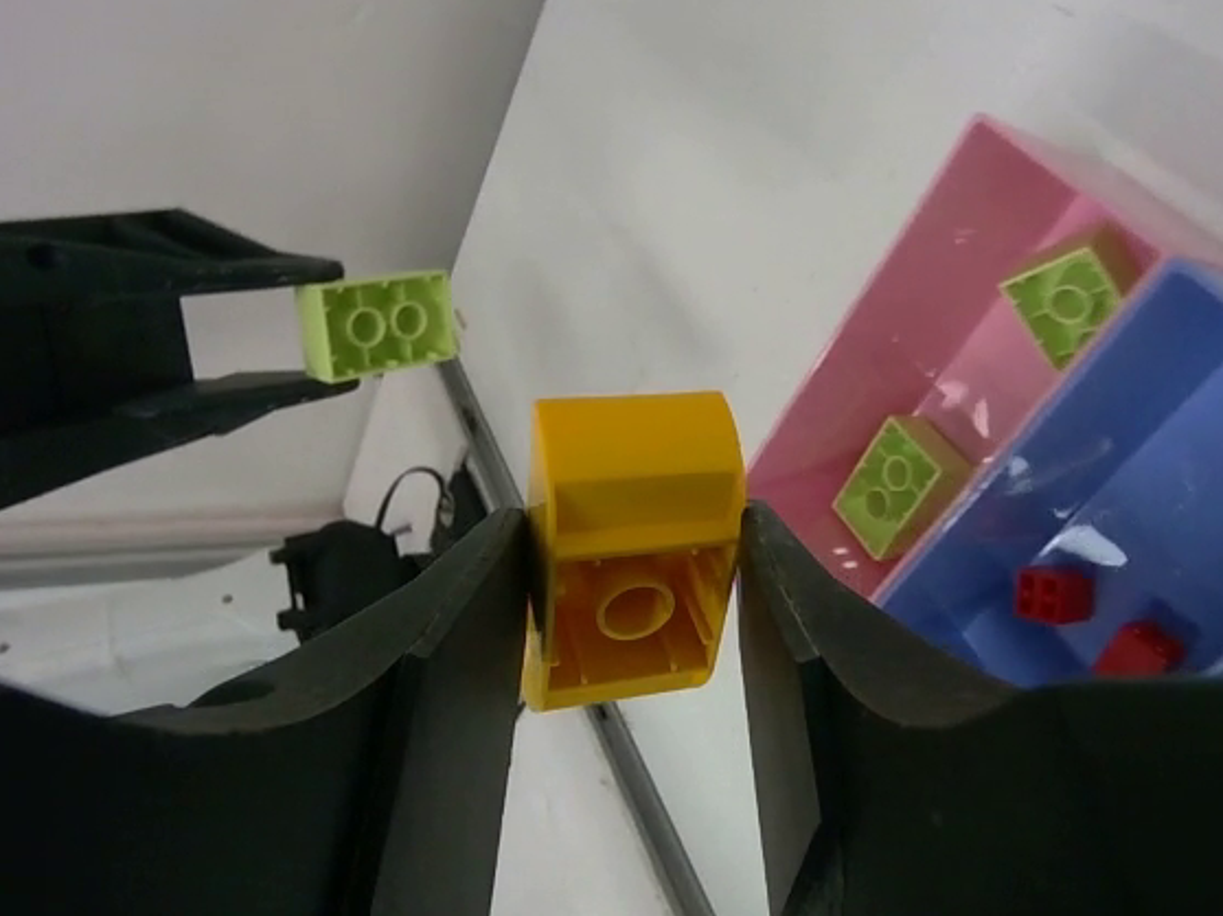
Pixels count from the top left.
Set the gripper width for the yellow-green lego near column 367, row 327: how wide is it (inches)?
approximately 1.2 in

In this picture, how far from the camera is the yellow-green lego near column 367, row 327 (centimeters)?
approximately 28.6 cm

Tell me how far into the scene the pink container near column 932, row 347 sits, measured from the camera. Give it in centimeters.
approximately 32.2 cm

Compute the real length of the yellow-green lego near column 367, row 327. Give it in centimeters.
approximately 4.8 cm

